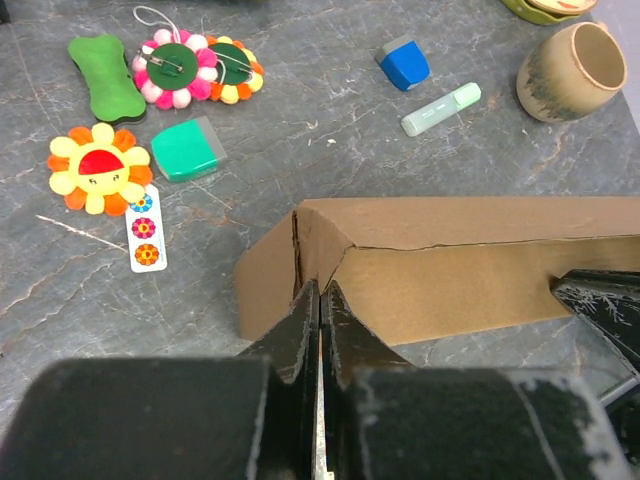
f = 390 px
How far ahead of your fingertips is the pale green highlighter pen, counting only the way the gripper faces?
About 30 cm along the axis.
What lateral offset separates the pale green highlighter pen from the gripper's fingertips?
Probably 13 cm right.
